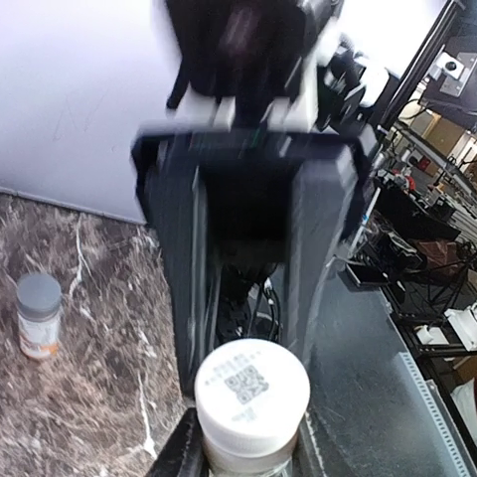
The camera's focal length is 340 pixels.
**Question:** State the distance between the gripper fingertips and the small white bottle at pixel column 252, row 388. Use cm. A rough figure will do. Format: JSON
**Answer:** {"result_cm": 3}

